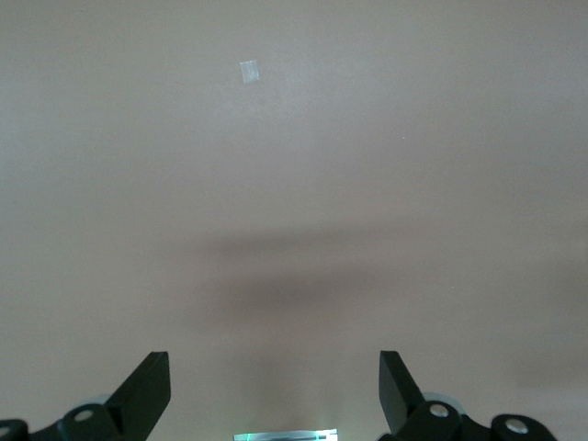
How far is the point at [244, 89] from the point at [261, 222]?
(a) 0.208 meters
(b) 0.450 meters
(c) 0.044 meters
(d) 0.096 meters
a
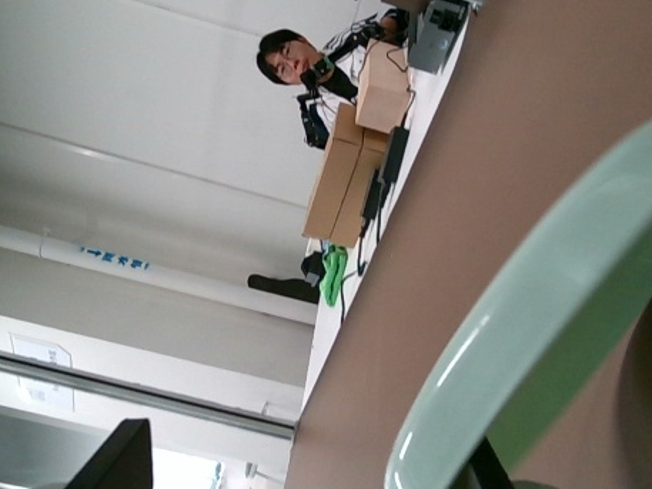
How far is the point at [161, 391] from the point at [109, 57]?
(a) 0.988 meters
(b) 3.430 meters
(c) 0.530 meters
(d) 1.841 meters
d
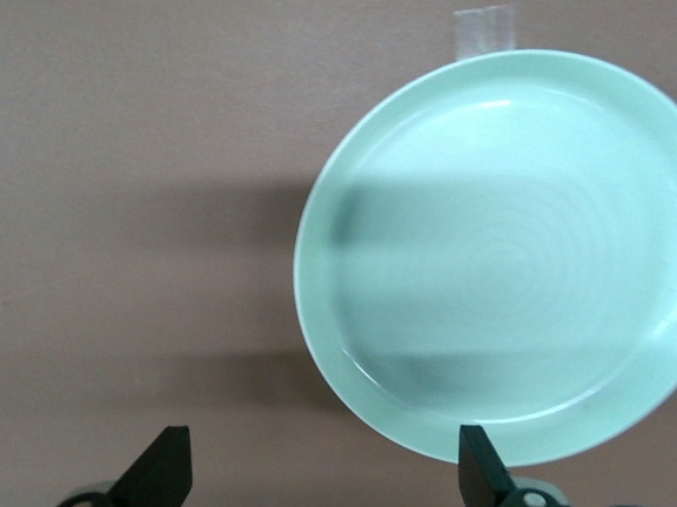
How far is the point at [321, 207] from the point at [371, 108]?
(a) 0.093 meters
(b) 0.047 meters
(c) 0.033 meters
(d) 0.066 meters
b
